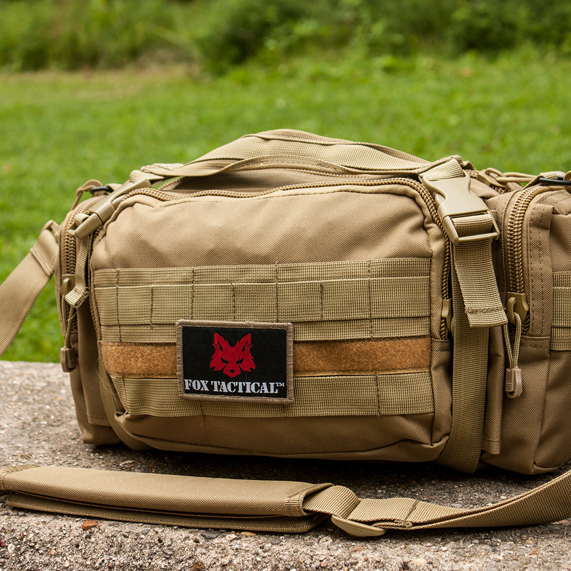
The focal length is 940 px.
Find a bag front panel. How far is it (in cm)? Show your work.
Position in the image: (276, 284)
Edge pixels: (93, 286), (430, 344)
Size in pixels = sqrt((430 - 93)^2 + (344 - 286)^2) = 342 px
Real size ≈ 22.1 cm
Distance = focal length * real size / size in pixels = 940 * 22.1 / 342 = 60.7 cm
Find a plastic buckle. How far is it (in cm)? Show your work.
Position in the image: (103, 210)
Edge pixels: (71, 235), (145, 179)
Size in pixels = sqrt((145 - 71)^2 + (235 - 179)^2) = 93 px
Real size ≈ 6.7 cm
Distance = focal length * real size / size in pixels = 940 * 6.7 / 93 = 67.7 cm
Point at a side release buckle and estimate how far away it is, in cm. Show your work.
Position in the image: (459, 206)
Edge pixels: (423, 175), (485, 238)
Size in pixels = sqrt((485 - 423)^2 + (238 - 175)^2) = 88 px
Real size ≈ 5.5 cm
Distance = focal length * real size / size in pixels = 940 * 5.5 / 88 = 58.8 cm
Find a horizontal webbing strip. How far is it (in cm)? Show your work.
Position in the image: (264, 273)
Edge pixels: (93, 278), (429, 266)
Size in pixels = sqrt((429 - 93)^2 + (278 - 266)^2) = 336 px
Real size ≈ 21.7 cm
Distance = focal length * real size / size in pixels = 940 * 21.7 / 336 = 60.7 cm
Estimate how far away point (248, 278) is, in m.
0.610
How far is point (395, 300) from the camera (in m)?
0.595
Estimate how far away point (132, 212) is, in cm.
65.6
